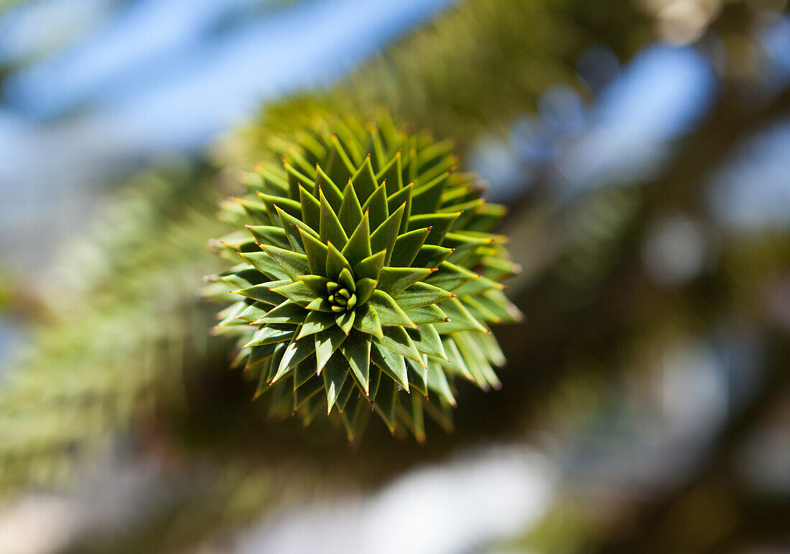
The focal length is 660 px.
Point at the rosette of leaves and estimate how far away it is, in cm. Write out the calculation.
Location: (363, 275)
Edges: (318, 119), (418, 438)
Span in the image = sqrt((418 - 318)**2 + (438 - 119)**2) = 334 px
True span ~ 8.7 cm
Depth = focal length * true span / span in the image = 660 * 8.7 / 334 = 17.2 cm
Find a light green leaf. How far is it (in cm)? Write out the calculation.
Location: (388, 231)
Edges: (375, 251), (405, 202)
Span in the image = sqrt((405 - 375)**2 + (251 - 202)**2) = 57 px
True span ~ 1.5 cm
Depth = focal length * true span / span in the image = 660 * 1.5 / 57 = 17.4 cm
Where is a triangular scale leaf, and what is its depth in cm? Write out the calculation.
Location: (334, 379)
Edges: (328, 414), (339, 353)
Span in the image = sqrt((339 - 328)**2 + (414 - 353)**2) = 62 px
True span ~ 1.5 cm
Depth = focal length * true span / span in the image = 660 * 1.5 / 62 = 16.0 cm
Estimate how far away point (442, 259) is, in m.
0.168
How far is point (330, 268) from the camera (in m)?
0.167
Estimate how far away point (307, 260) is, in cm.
16.7
